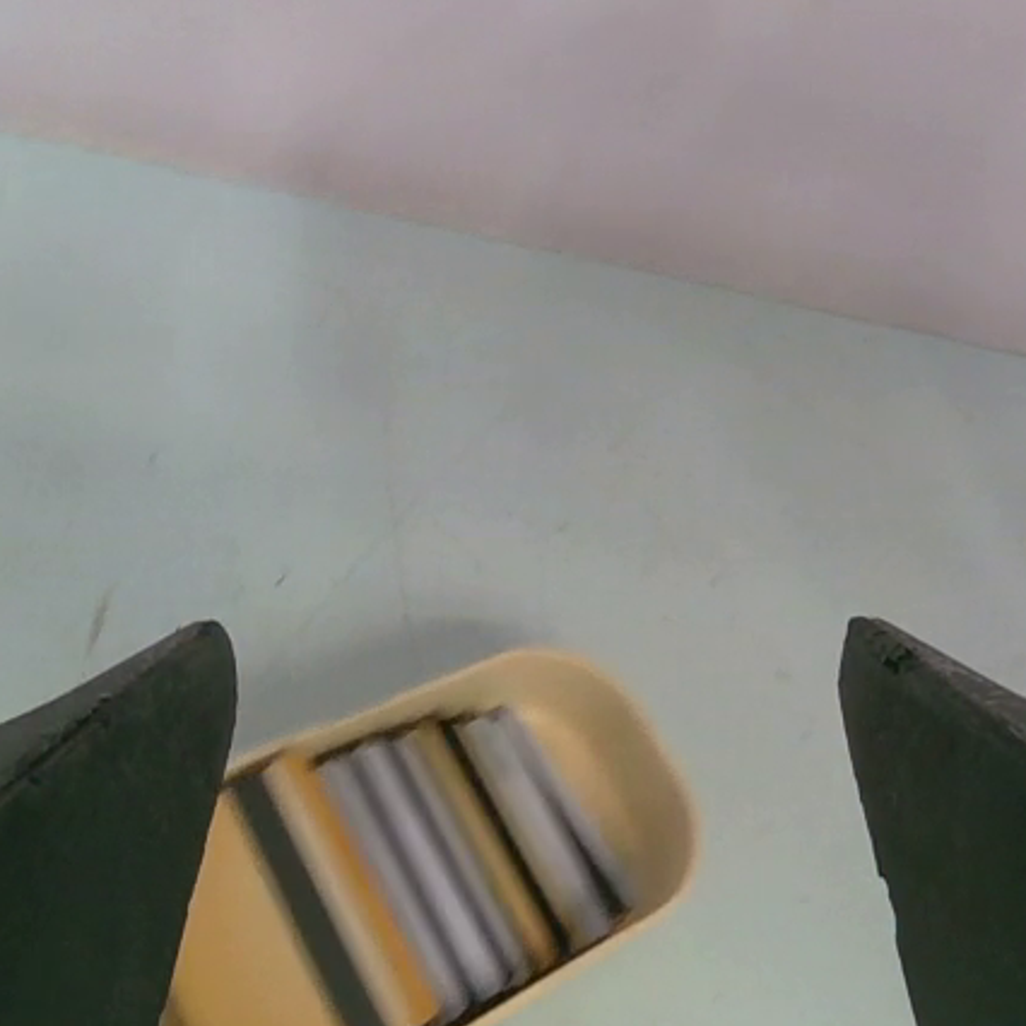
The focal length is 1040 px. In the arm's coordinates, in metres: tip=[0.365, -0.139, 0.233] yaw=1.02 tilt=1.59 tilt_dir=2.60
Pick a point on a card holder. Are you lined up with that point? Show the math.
Card holder: pixel (333, 988)
Where the gripper would land if it went straight down: (307, 997)
Gap right in the image ≈ 0.007 m
Gap up in the image ≈ 0.002 m
Image right, in the arm's axes = (cos(yaw), sin(yaw)) = (cos(1.02), sin(1.02)) = (0.523, 0.852)
Image up, in the arm's axes = (-sin(yaw), cos(yaw)) = (-0.852, 0.523)
Move = gap right × image right + gap up × image up = 0.007 × (0.523, 0.852) + 0.002 × (-0.852, 0.523) = (0.002, 0.007) m
Target = tip + move = (0.365, -0.139) + (0.002, 0.007) = (0.367, -0.132) m
Length of the move = √(0.002² + 0.007²) = 0.007 m
Lined up (within 0.02 m)? 0.007 < 0.02, so yes
